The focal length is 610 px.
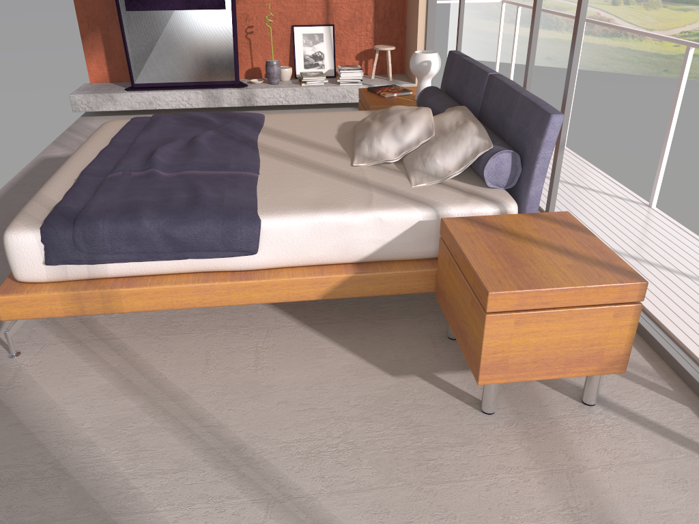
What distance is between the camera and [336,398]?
2.39 m

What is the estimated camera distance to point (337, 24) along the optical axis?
6629 millimetres

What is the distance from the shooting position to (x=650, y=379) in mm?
2475

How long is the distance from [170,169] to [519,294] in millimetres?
1854

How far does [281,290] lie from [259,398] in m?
0.49

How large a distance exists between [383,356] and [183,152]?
5.14ft

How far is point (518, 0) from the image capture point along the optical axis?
21478mm

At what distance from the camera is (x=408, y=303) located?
3.01 meters

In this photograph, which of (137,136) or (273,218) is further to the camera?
(137,136)

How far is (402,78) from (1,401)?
5.43 m

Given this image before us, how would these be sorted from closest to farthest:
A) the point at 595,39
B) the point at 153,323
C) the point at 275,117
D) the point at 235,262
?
the point at 235,262
the point at 153,323
the point at 275,117
the point at 595,39

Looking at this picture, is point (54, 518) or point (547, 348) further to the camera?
point (547, 348)

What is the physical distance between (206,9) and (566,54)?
1843 centimetres

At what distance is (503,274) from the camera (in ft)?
6.90

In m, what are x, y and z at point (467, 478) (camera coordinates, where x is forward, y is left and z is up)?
(2.02, -0.39, -0.72)

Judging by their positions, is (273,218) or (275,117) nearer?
(273,218)

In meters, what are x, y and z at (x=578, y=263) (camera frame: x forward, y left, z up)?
(2.17, -0.82, -0.01)

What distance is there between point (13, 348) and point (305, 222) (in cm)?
139

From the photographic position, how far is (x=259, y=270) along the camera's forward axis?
268 cm

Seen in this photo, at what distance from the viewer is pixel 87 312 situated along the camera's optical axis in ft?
8.49

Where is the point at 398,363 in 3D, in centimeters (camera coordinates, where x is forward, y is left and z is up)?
(258, -21, -43)

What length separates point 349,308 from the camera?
9.77ft

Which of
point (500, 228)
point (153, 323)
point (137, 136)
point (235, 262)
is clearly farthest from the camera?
point (137, 136)
